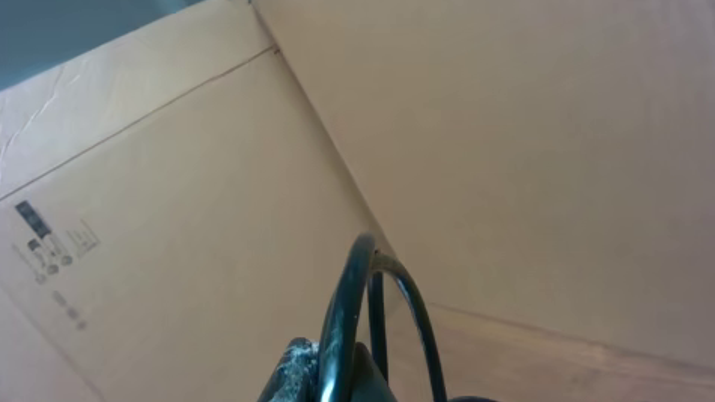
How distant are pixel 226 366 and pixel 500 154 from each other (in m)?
0.660

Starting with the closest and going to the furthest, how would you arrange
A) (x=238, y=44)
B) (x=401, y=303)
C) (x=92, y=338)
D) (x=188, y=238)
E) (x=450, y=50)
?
(x=450, y=50) < (x=92, y=338) < (x=188, y=238) < (x=238, y=44) < (x=401, y=303)

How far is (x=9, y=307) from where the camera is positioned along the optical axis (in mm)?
756

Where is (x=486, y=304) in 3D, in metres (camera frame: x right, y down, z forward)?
(0.251, 0.201, 0.965)

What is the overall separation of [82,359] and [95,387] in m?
0.056

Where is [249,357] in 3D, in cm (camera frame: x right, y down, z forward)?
(-22.0, 31.7, 99.2)

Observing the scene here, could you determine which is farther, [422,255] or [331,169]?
[331,169]

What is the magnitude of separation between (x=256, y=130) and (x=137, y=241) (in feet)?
1.054

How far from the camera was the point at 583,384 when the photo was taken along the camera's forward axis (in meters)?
0.758

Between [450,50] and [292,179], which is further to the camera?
[292,179]

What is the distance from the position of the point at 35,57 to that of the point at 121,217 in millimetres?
2712

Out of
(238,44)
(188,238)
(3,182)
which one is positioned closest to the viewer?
(3,182)

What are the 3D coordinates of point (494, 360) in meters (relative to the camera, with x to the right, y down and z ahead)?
(0.245, 0.285, 0.891)

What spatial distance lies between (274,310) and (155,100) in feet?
1.589

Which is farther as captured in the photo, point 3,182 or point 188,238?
point 188,238

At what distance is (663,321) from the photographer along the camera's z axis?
68.0cm

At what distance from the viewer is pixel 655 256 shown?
0.624 metres

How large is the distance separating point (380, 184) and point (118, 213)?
1.607 feet

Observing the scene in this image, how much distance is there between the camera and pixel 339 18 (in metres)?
0.775

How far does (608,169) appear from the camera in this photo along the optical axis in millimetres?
594

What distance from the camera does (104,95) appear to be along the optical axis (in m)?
0.845

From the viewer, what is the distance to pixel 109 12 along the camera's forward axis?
3061 mm

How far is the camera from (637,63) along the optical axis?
496 mm
